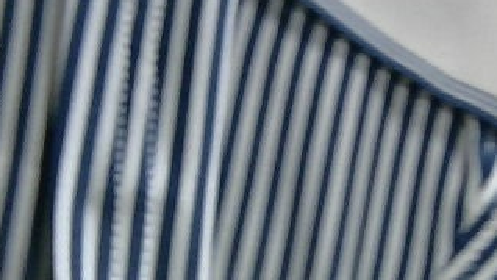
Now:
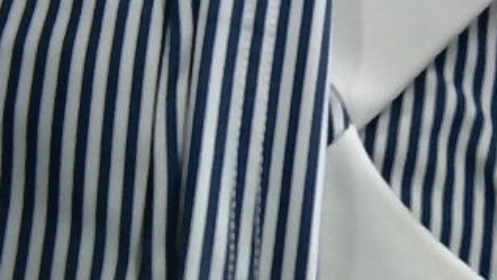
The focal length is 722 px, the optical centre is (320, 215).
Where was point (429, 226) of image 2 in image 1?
out of view
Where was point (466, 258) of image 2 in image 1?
out of view
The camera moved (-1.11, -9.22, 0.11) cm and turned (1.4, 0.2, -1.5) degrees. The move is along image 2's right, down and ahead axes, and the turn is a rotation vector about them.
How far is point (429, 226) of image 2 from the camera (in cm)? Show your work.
In image 1: out of view, so can't triangulate
Estimated depth: about 19.6 cm
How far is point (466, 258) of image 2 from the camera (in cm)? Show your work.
In image 1: out of view, so can't triangulate
Estimated depth: about 19.6 cm
